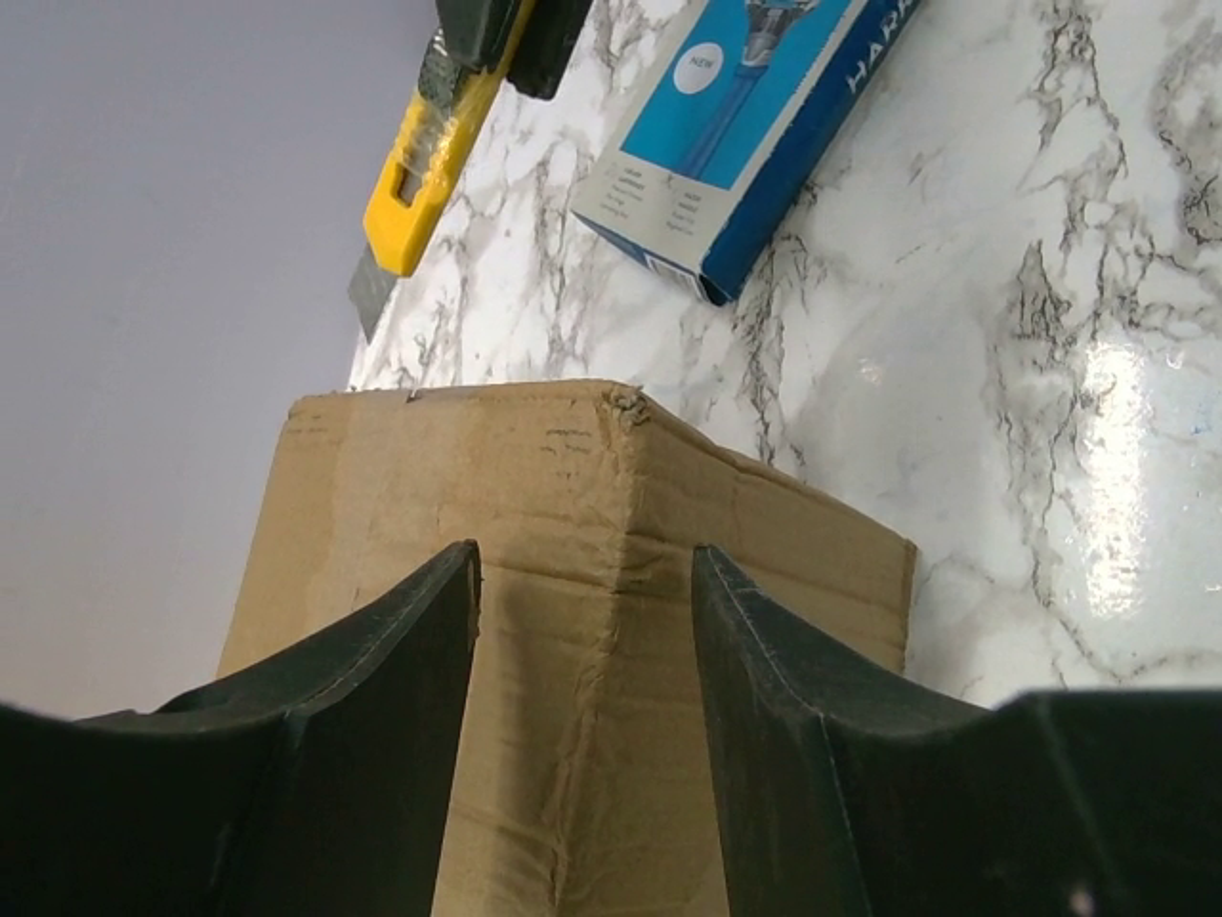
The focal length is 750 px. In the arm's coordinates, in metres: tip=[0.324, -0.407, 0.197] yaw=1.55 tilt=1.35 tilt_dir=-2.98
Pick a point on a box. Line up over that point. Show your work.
Box: pixel (753, 85)
Where the gripper would land: (584, 561)
Offset right in the picture: about -0.016 m (as if seen from straight overhead; perspective puts the point's pixel right of the landing spot)
Offset up in the picture: about 0.271 m
Picture right, in the arm's axes = (cos(yaw), sin(yaw)) = (cos(1.55), sin(1.55)) = (0.021, 1.000)
Picture up, in the arm's axes = (-sin(yaw), cos(yaw)) = (-1.000, 0.021)
Move = offset right * picture right + offset up * picture up = -0.016 * (0.021, 1.000) + 0.271 * (-1.000, 0.021) = (-0.271, -0.010) m
Goal = tip + move = (0.324, -0.407) + (-0.271, -0.010) = (0.053, -0.417) m
Length of the move = sqrt((-0.271)^2 + (-0.010)^2) = 0.271 m
Lined up before the move (within 0.02 m)? 0.271 >= 0.02, so no
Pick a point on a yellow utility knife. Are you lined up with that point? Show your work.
Yellow utility knife: pixel (451, 100)
Where the gripper would land: (584, 561)
Offset right in the picture: about -0.017 m
Offset up in the picture: about 0.113 m
Picture right, in the arm's axes = (cos(yaw), sin(yaw)) = (cos(1.55), sin(1.55)) = (0.021, 1.000)
Picture up, in the arm's axes = (-sin(yaw), cos(yaw)) = (-1.000, 0.021)
Move = offset right * picture right + offset up * picture up = -0.017 * (0.021, 1.000) + 0.113 * (-1.000, 0.021) = (-0.113, -0.015) m
Goal = tip + move = (0.324, -0.407) + (-0.113, -0.015) = (0.211, -0.422) m
Length of the move = sqrt((-0.113)^2 + (-0.015)^2) = 0.114 m
Lined up (within 0.02 m)? 0.114 >= 0.02, so no
